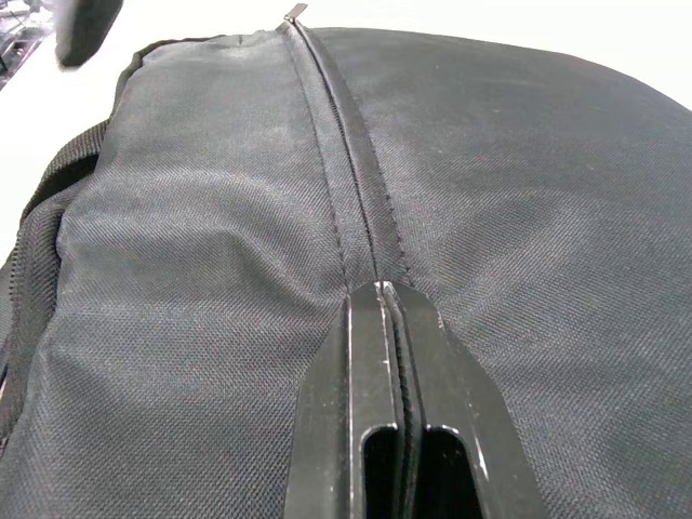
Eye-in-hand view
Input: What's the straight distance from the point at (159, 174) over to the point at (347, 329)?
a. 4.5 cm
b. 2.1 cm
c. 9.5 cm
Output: c
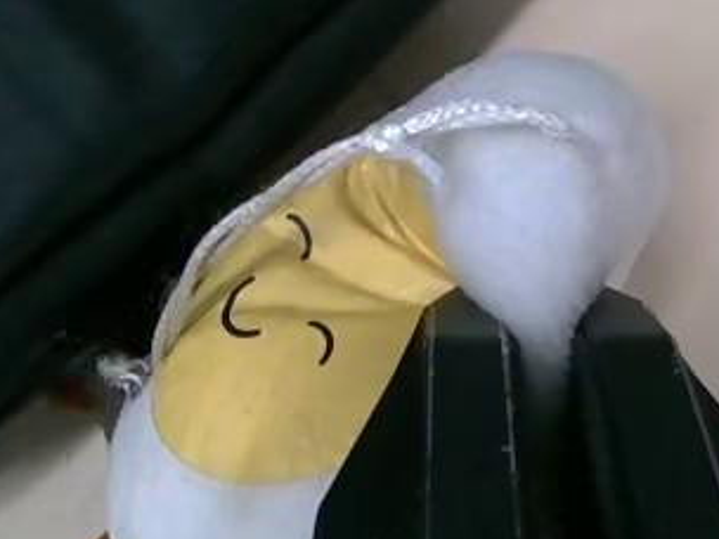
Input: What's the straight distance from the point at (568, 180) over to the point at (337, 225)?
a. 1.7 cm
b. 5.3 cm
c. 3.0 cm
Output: c
